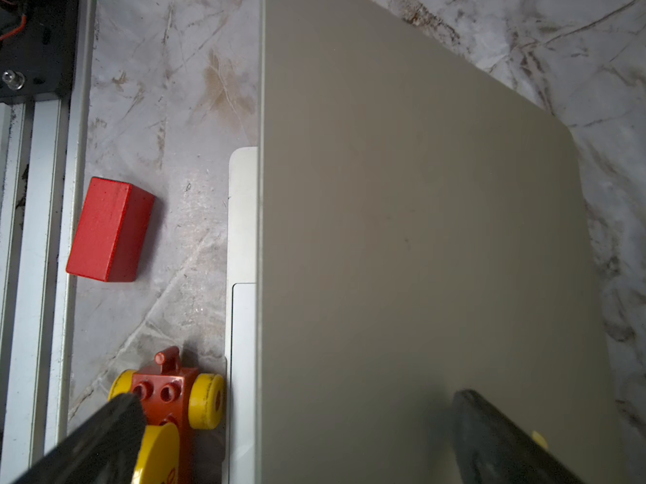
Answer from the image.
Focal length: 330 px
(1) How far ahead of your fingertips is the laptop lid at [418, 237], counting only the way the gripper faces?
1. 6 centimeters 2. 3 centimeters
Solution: 2. 3 centimeters
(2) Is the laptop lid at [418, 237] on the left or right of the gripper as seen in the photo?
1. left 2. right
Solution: 2. right
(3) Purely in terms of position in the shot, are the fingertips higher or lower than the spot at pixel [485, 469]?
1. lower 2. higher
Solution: 2. higher
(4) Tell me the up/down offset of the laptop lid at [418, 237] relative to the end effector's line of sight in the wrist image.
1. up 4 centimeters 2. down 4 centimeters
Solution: 1. up 4 centimeters
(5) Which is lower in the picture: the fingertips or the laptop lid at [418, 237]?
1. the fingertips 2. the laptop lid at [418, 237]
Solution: 1. the fingertips
